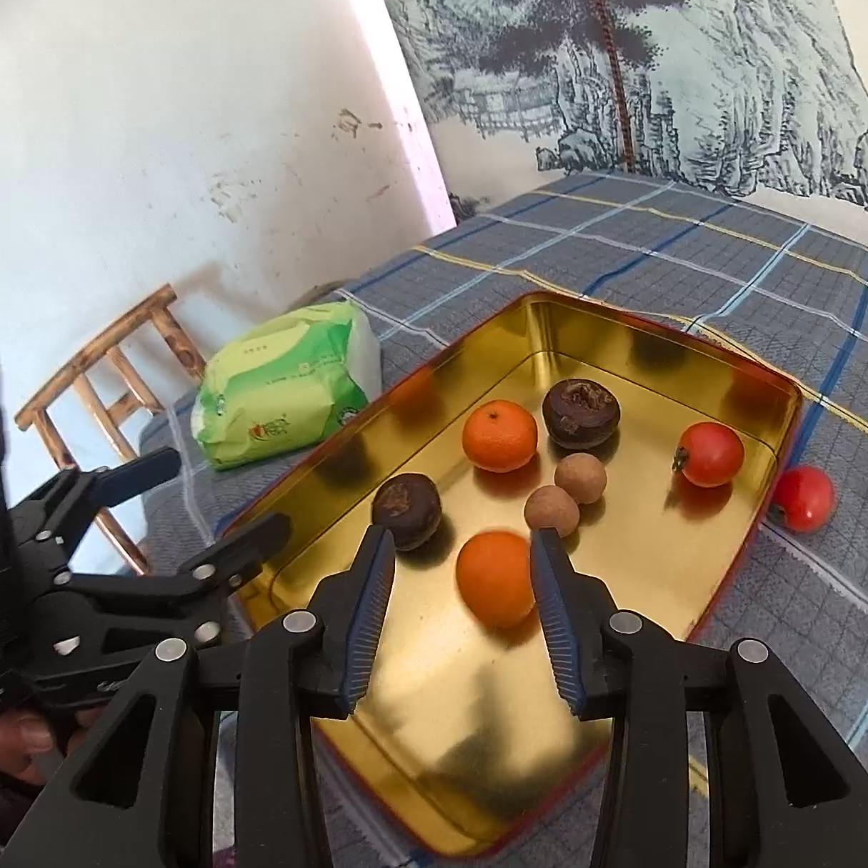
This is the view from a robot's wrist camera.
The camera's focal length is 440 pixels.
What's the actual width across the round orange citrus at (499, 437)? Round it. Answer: 4 cm
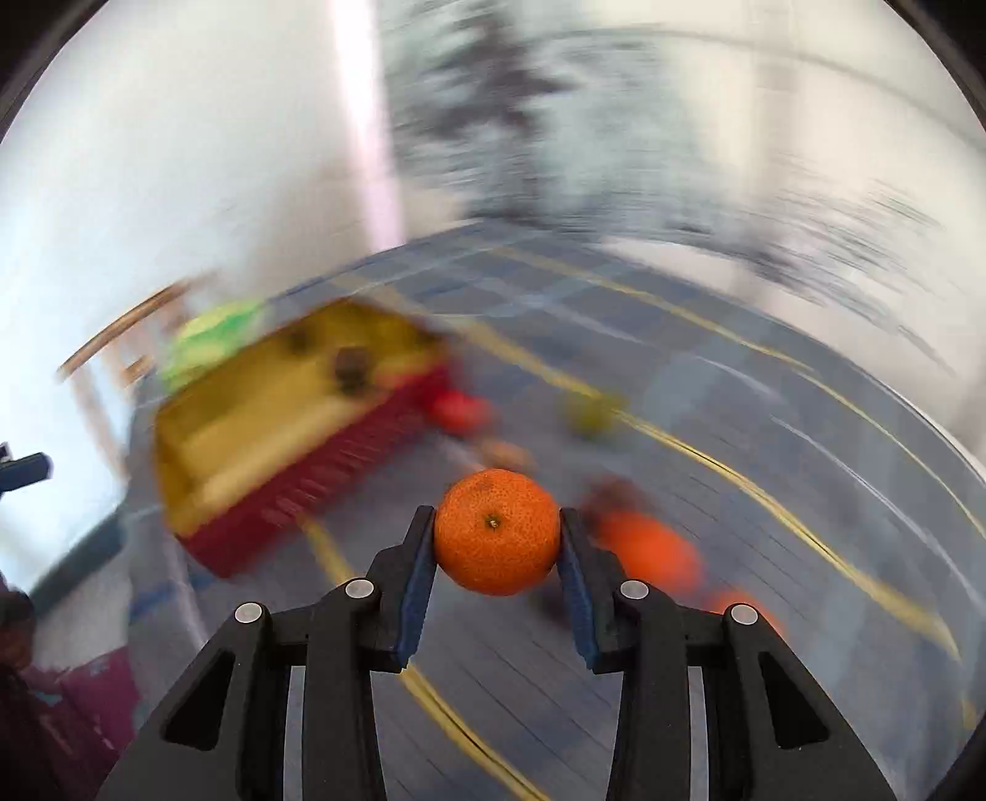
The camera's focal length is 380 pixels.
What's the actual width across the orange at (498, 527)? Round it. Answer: 4 cm
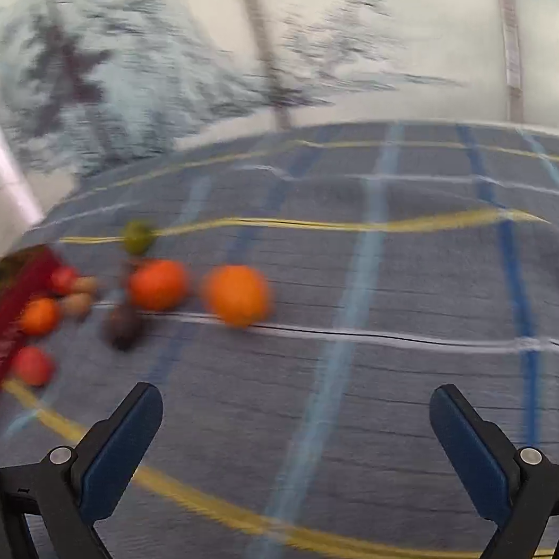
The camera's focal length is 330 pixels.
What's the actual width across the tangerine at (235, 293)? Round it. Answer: 4 cm
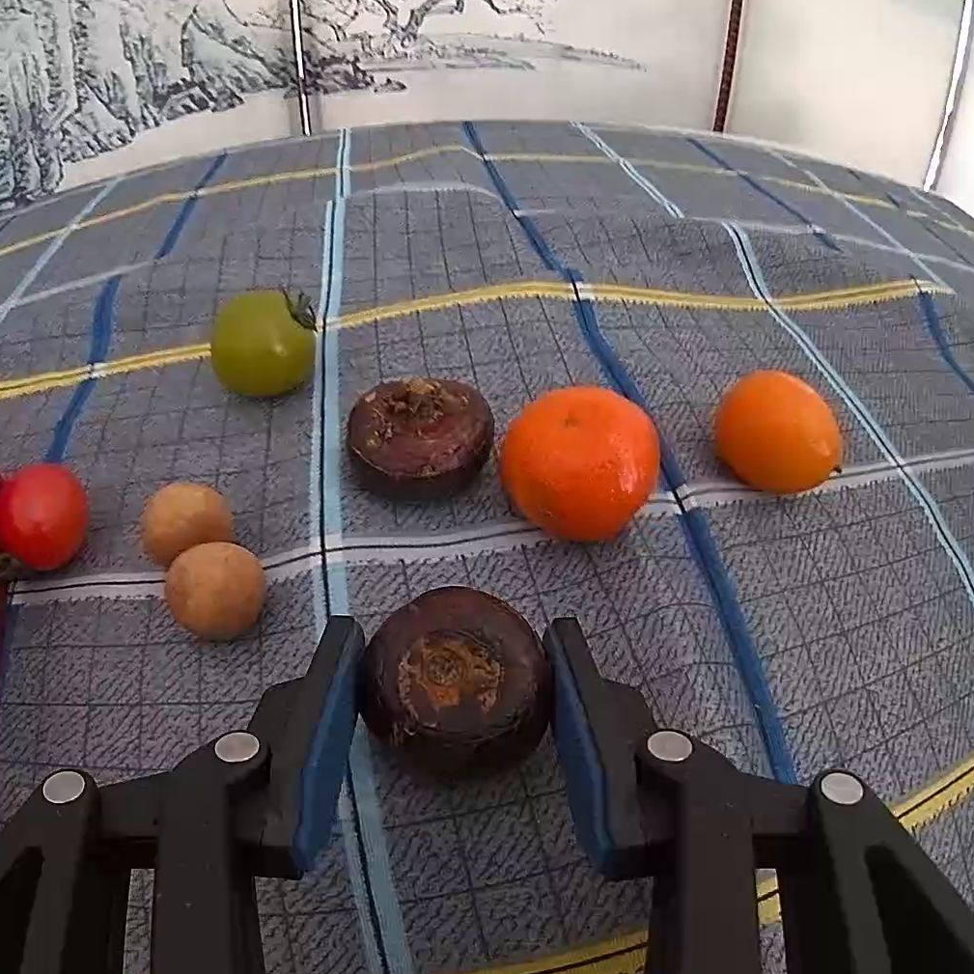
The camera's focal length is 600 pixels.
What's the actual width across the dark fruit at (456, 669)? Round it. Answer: 4 cm
